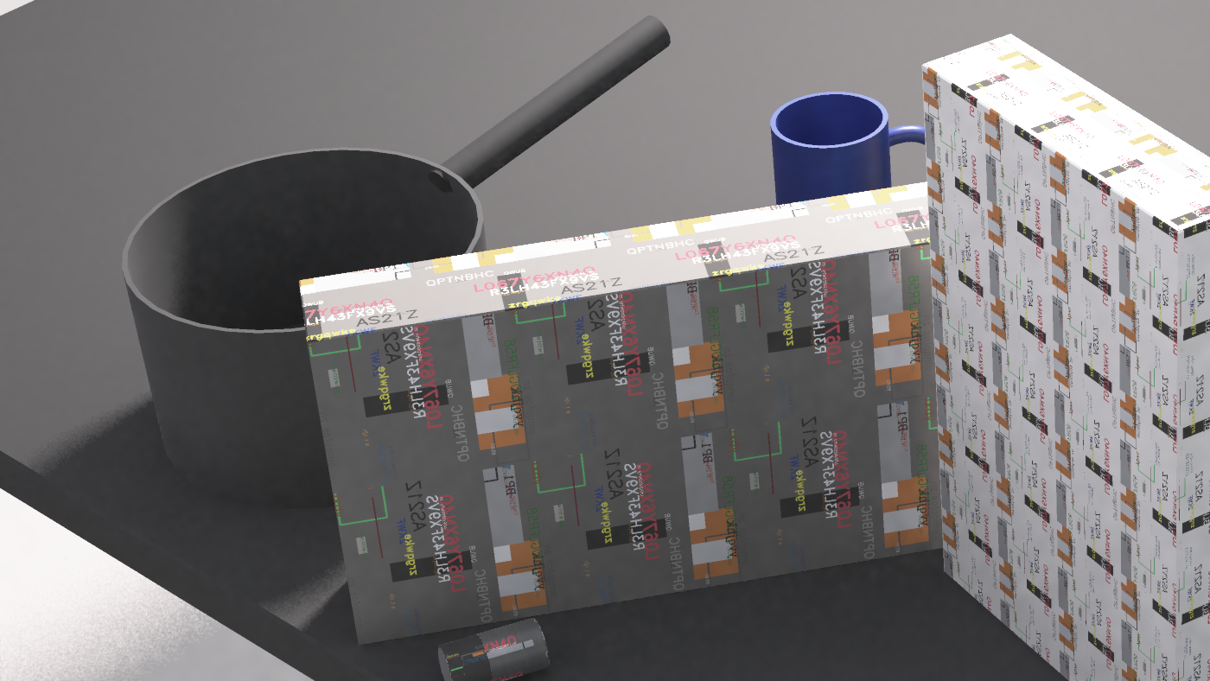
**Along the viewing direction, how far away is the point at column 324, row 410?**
1.51 m, roughly.

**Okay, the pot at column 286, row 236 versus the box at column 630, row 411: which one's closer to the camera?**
The box is nearer the lens.

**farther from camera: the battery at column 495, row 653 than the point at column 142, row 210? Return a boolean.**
False

